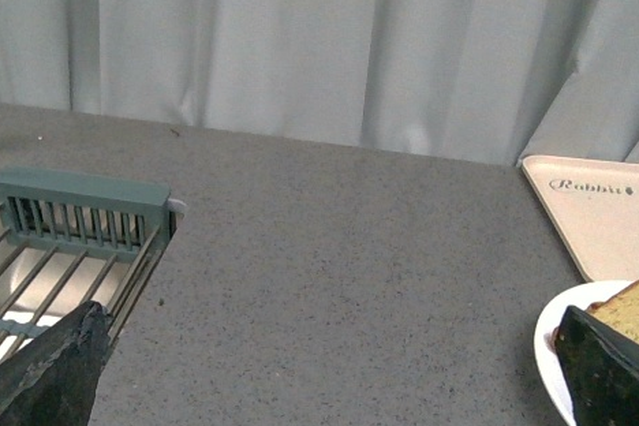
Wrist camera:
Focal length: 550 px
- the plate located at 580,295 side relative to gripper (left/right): Right.
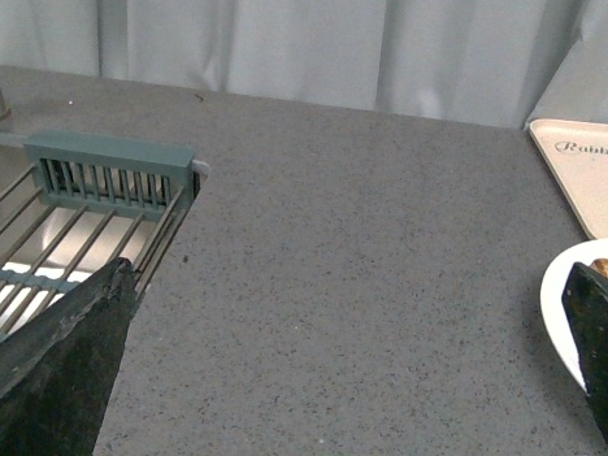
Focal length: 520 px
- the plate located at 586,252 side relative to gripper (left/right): Right.
